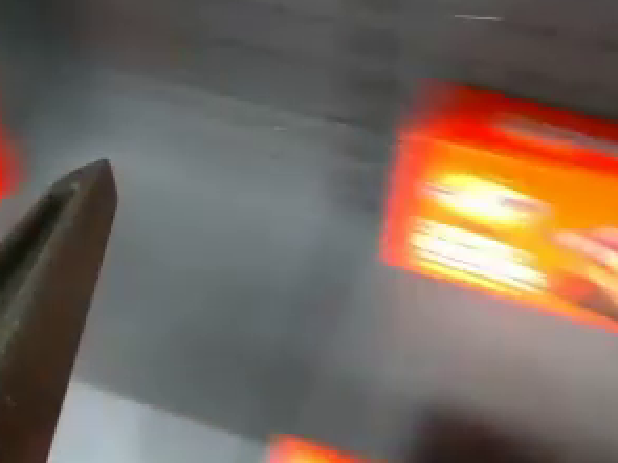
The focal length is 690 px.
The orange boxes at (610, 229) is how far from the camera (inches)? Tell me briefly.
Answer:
The orange boxes at (610, 229) lies at roughly 13.0 inches from the camera.
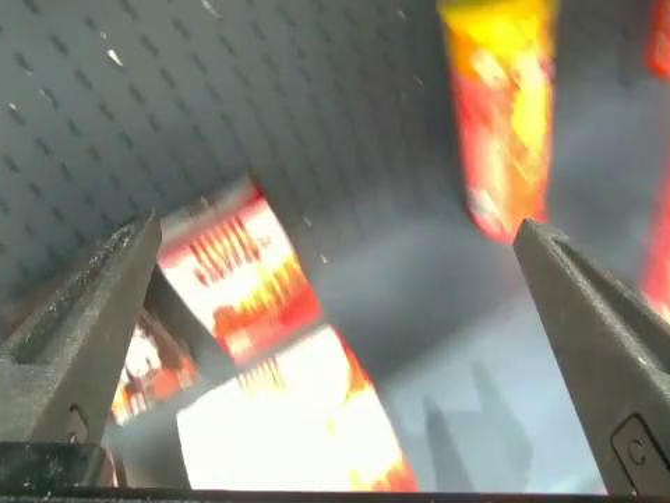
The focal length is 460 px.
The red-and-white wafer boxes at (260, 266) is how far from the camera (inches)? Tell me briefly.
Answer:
The red-and-white wafer boxes at (260, 266) lies at roughly 15.3 inches from the camera.
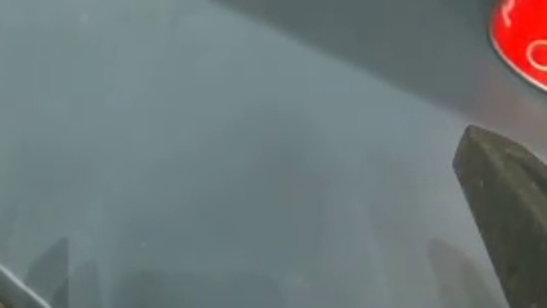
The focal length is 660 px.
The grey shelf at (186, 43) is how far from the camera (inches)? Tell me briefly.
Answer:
The grey shelf at (186, 43) lies at roughly 9.7 inches from the camera.
